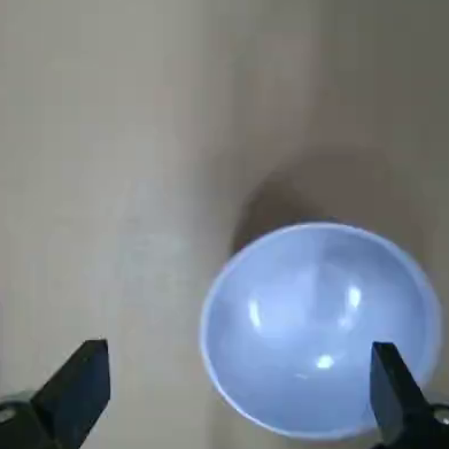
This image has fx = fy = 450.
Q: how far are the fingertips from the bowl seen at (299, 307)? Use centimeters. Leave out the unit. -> 13.9
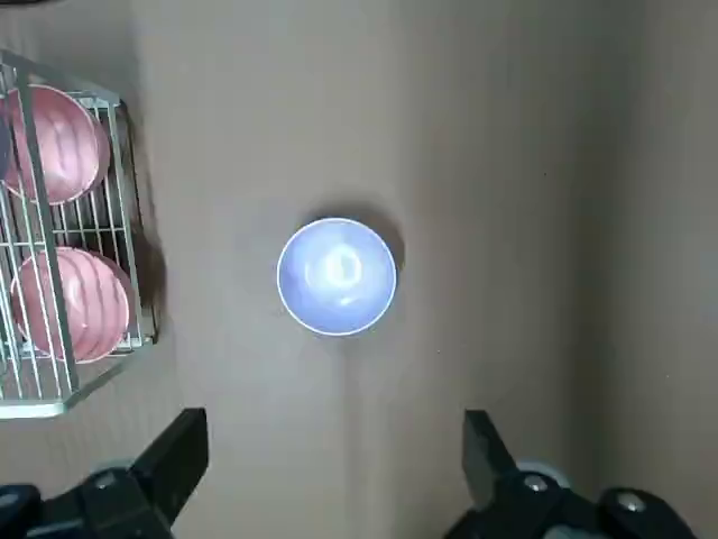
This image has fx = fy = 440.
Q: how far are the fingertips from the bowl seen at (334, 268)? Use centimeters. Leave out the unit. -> 38.4
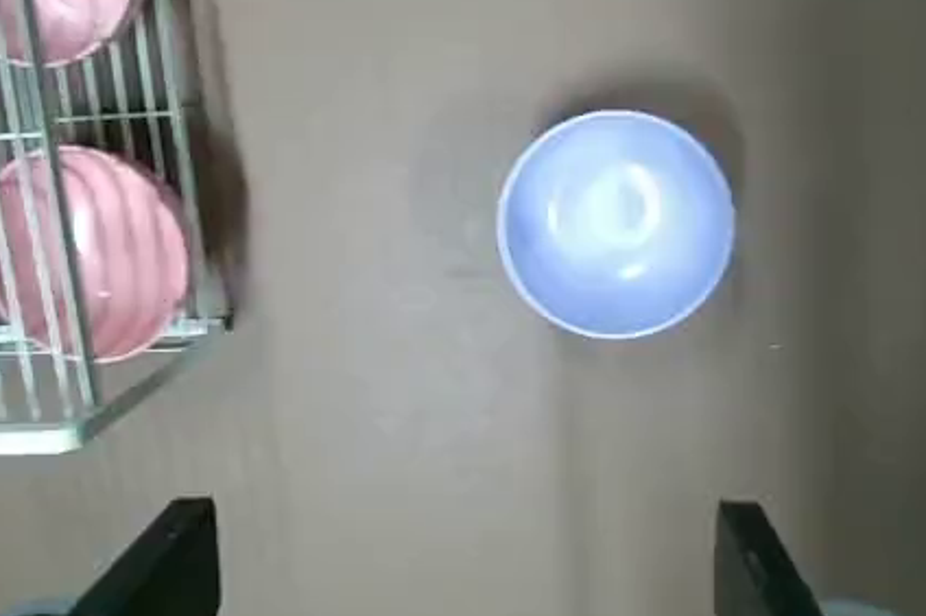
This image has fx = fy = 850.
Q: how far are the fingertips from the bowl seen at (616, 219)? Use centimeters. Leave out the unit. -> 38.8
